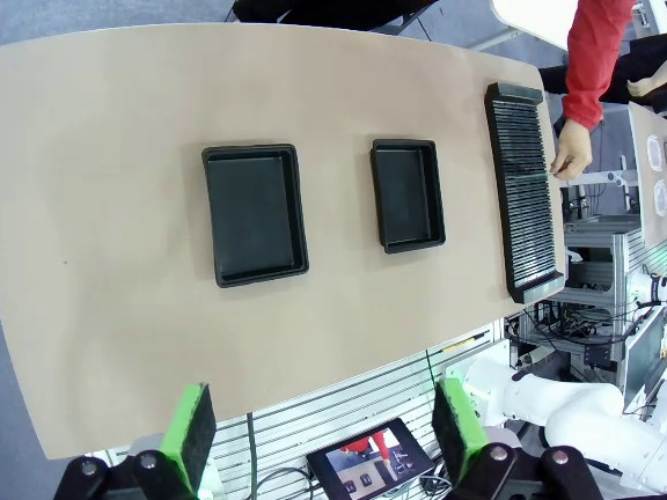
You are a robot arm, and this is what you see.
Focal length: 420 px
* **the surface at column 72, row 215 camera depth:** 47.5 cm.
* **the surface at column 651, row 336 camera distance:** 164.6 cm.
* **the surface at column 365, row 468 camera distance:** 79.3 cm.
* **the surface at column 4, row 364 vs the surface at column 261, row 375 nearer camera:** The surface at column 261, row 375.
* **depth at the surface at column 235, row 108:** 57.8 cm.
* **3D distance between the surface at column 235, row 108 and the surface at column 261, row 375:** 40.3 cm.
